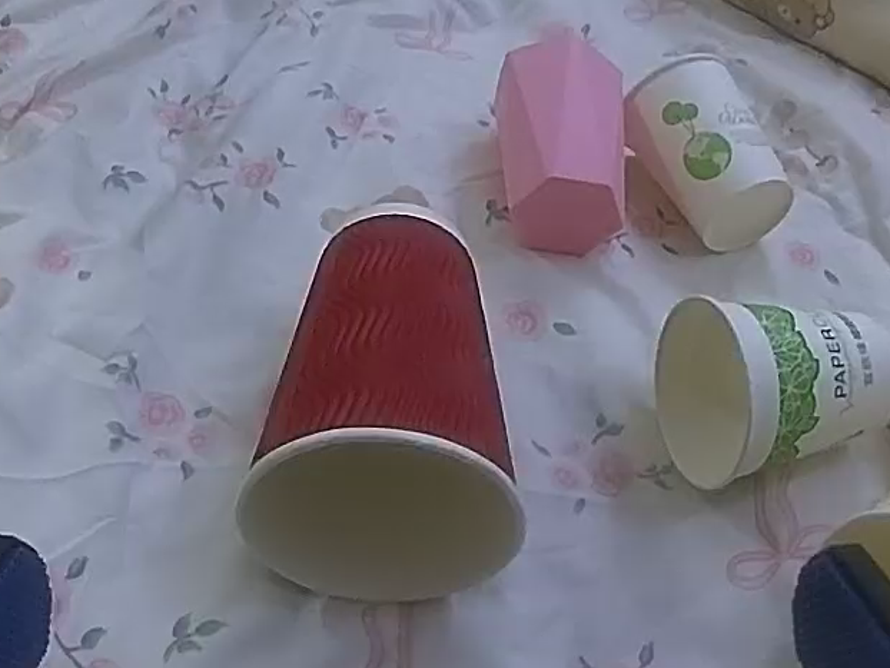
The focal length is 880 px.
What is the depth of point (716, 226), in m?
0.402
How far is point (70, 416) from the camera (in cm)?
30.8
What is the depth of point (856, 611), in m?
0.093
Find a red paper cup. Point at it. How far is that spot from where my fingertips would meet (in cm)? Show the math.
Where the fingertips would meet: pixel (417, 526), depth ≈ 13.1 cm
Red paper cup: pixel (378, 491), depth ≈ 24.4 cm
Forward = object depth − fingertip depth = 24.4 − 13.1 = 11.3 cm
Right of the fingertips ≈ -1.1 cm
Down from the fingertips ≈ 2.0 cm
Distance = √(forward² + right² + down²) = √(11.3² + (-1.1)² + 2.0²) = 11.5 cm
